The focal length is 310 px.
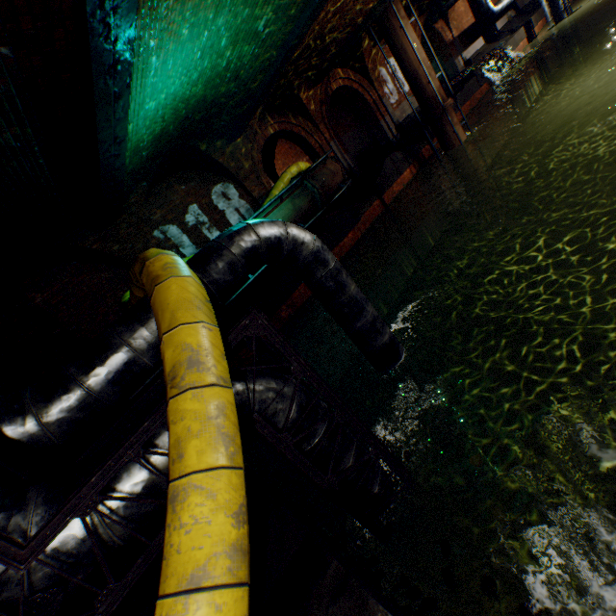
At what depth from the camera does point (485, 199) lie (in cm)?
1386

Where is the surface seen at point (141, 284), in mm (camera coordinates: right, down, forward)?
(-1850, -261, 3412)

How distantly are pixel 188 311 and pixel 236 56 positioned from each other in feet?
23.0

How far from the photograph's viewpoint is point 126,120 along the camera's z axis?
4789 mm

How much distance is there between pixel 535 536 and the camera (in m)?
5.41

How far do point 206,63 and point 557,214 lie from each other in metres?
13.5

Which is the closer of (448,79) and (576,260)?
(576,260)

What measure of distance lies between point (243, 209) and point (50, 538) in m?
11.5

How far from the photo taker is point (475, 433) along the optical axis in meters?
7.75

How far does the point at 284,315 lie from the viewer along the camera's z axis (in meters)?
10.2

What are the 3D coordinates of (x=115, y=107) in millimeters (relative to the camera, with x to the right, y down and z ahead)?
(-2686, -2807, 4309)

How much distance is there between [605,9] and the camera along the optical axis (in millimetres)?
23812

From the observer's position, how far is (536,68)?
22.5 m

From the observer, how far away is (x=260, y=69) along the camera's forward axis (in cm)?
759

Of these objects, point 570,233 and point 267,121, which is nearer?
point 570,233

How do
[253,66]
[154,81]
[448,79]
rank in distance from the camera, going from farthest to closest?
[448,79], [253,66], [154,81]

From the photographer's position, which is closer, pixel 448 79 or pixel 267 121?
pixel 267 121

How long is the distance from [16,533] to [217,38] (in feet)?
24.2

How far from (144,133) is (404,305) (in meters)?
10.4

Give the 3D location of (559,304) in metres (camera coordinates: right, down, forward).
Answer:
(7.37, -0.10, 9.02)

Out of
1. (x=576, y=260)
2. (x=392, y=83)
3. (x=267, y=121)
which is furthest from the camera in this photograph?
(x=392, y=83)

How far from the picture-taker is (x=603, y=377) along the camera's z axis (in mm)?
6793

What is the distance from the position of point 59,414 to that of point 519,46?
31286mm
